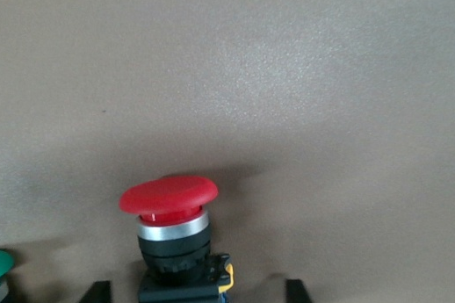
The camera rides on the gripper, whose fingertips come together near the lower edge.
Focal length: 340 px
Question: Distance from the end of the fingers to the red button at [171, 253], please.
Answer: 43 mm

